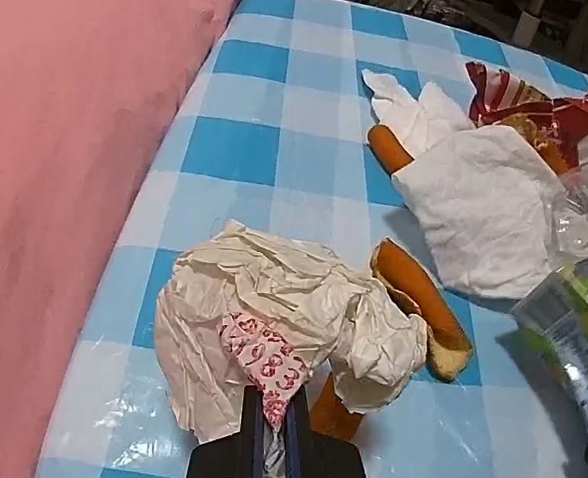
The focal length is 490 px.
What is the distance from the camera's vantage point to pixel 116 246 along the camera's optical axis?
0.24m

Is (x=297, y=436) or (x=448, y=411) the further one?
(x=448, y=411)

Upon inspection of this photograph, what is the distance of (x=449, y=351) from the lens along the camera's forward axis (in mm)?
222

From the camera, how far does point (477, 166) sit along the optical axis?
0.26m

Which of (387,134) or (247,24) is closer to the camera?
(387,134)

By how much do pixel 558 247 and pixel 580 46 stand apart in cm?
126.9

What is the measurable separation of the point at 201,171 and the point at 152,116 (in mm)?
59

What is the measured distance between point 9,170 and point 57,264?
2.28 inches

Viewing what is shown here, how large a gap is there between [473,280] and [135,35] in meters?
0.28

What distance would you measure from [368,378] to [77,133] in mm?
219

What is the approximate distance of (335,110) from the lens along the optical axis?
0.34m

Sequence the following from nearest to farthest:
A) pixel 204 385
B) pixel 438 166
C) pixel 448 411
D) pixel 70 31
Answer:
pixel 204 385
pixel 448 411
pixel 438 166
pixel 70 31

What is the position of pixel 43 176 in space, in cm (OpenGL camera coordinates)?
(-13.3, 3.6, -23.6)

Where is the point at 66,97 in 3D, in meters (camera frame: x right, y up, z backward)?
(-0.137, 0.089, -0.267)

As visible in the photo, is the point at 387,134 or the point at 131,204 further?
the point at 387,134

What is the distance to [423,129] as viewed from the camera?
329mm

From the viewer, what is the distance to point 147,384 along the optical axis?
0.19m

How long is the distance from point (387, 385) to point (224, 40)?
0.34 meters

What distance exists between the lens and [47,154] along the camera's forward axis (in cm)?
24.2

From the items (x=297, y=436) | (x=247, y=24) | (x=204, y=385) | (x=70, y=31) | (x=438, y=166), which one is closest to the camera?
(x=297, y=436)

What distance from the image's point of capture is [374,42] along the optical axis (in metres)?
0.42

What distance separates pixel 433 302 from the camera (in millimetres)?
227

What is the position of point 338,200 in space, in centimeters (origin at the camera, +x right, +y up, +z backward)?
(2.6, 2.3, -28.5)
